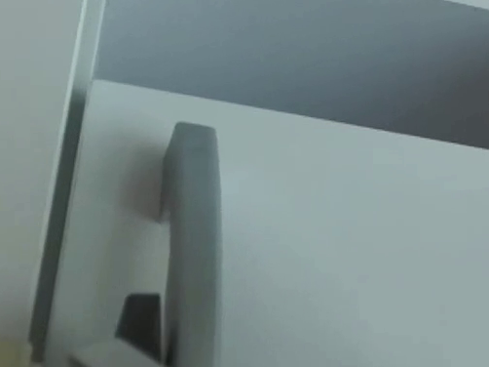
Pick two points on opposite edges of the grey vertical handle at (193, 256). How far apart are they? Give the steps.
True size ≈ 1.2 cm
Opposite edges: (170, 256), (220, 256)
Size in pixels = 220 - 170 = 50 px
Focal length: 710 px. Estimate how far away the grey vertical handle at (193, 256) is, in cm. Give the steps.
Distance from the camera = focal length × true size / size in pixels = 710 × 1.2 / 50 = 17.0 cm
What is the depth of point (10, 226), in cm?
19.1
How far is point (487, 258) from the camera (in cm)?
23.4
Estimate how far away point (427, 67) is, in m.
0.357
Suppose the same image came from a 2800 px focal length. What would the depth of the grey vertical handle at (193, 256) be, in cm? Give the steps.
Distance from the camera = focal length × true size / size in pixels = 2800 × 1.2 / 50 = 67.2 cm
